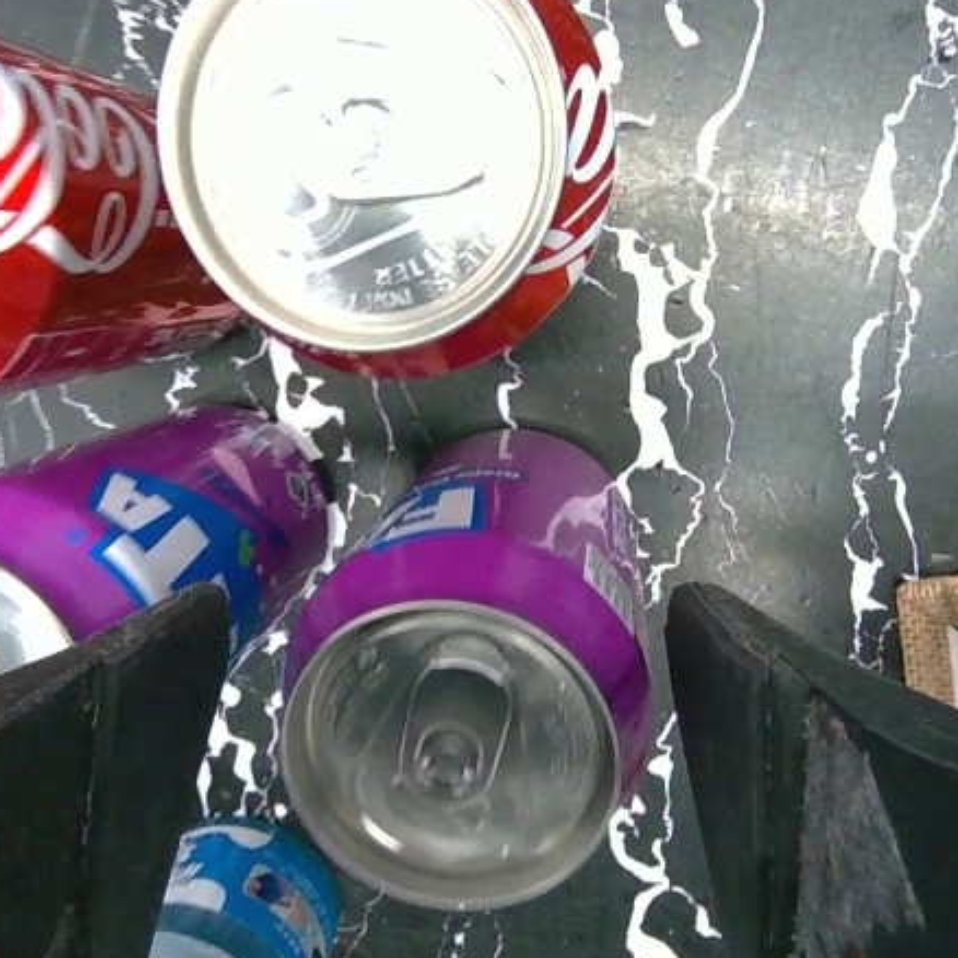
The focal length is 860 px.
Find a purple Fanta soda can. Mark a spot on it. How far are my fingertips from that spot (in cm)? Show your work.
Where the fingertips would meet: pixel (449, 599), depth ≈ 14.9 cm
Purple Fanta soda can: pixel (466, 729), depth ≈ 13.1 cm
Ahead = object depth - fingertip depth = 13.1 - 14.9 = -1.8 cm
Right of the fingertips ≈ 0.4 cm
Down from the fingertips ≈ 1.8 cm
Distance = √(ahead² + right² + down²) = √((-1.8)² + 0.4² + 1.8²) = 2.6 cm
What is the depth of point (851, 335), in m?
0.217
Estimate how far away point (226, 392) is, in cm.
24.2
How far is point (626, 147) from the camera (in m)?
0.212
